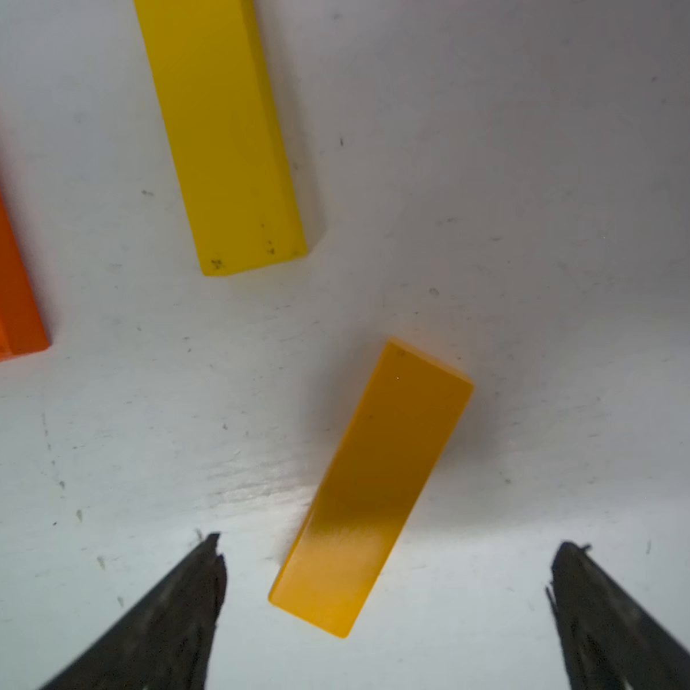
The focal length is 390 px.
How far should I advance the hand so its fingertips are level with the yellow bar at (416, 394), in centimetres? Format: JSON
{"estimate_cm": 3.4}
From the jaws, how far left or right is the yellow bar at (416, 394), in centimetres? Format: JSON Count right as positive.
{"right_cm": 0.7}
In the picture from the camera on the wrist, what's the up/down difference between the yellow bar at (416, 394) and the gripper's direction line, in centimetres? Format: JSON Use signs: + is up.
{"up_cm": 2.4}
